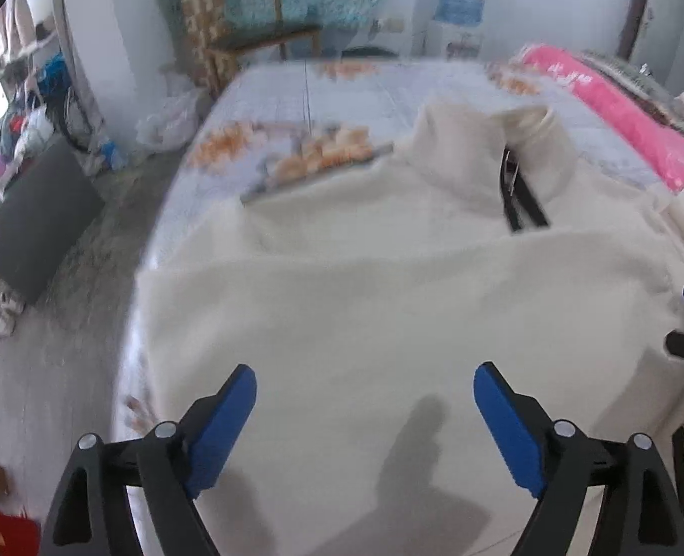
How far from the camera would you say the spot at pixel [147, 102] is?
about 105.7 centimeters
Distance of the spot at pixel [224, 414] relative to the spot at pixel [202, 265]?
about 9.4 centimeters
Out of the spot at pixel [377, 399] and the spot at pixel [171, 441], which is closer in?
the spot at pixel [171, 441]
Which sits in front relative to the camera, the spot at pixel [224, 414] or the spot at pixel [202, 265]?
the spot at pixel [224, 414]
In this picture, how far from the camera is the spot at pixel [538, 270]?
about 15.4 centimeters
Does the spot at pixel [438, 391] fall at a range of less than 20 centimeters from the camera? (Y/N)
Y
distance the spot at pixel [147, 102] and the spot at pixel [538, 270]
about 160.1 centimeters
